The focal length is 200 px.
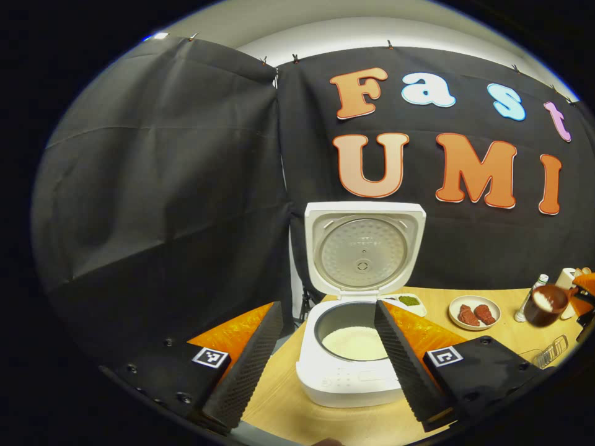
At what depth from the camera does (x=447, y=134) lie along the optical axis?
508mm

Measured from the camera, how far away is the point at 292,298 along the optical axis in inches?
48.89

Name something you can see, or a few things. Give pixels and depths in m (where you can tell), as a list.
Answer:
- white rice cooker (356,372): 0.202 m
- plate (475,313): 0.369 m
- wooden spoon (545,303)

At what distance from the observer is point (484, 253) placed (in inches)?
19.93

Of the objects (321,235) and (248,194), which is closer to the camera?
(321,235)

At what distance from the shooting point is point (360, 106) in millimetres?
695

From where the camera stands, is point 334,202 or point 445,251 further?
point 445,251

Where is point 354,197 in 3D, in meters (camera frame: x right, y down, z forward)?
(0.249, -0.128, 0.844)

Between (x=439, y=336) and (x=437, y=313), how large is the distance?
23.72 inches

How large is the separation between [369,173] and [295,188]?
39.1 centimetres

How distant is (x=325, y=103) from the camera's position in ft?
2.586

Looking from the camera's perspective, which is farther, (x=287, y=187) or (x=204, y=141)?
(x=287, y=187)

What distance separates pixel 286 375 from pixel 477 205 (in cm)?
86.0

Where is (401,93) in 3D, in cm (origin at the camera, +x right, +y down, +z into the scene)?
(40.0, -62.4, 56.7)

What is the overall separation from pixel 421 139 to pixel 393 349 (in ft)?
2.596

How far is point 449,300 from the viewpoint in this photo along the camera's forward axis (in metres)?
0.516

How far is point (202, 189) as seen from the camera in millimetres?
594

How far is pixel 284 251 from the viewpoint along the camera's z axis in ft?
3.530
